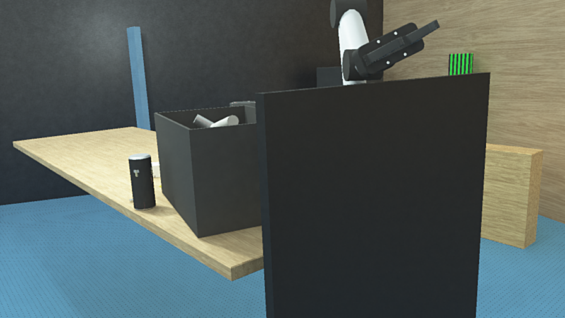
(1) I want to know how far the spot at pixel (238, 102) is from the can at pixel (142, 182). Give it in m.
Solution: 0.550 m
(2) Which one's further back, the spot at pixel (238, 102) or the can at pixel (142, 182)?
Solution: the spot at pixel (238, 102)
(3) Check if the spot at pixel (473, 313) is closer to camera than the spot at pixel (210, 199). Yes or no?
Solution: no
